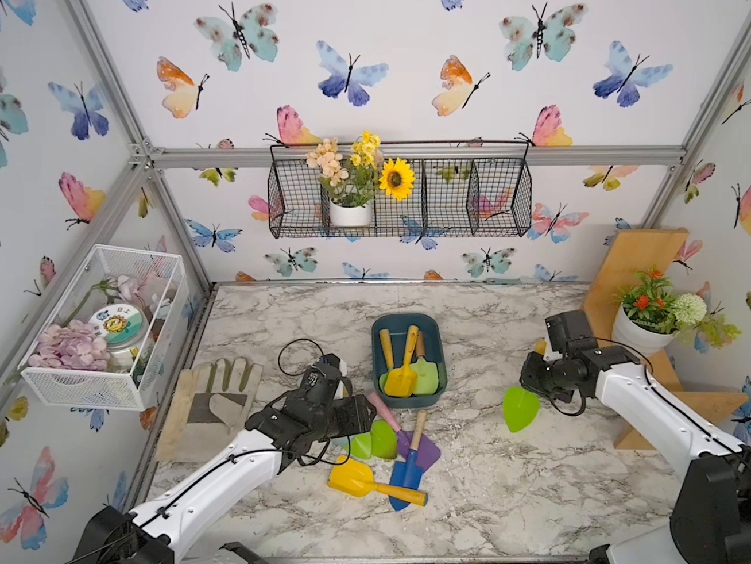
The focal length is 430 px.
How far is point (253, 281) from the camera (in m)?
1.27
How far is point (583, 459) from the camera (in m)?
0.92
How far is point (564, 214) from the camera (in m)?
1.10
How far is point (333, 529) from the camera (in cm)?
82.6
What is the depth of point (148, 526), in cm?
43.1
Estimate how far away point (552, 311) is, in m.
1.18
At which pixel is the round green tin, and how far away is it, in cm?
(120, 325), 66.8 cm
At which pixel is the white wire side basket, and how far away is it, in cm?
(111, 336), 65.5 cm
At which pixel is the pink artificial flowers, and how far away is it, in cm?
(90, 353), 61.2 cm
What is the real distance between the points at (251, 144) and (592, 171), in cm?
77.7
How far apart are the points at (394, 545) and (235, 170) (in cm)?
87.4
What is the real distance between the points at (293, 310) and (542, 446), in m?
0.71
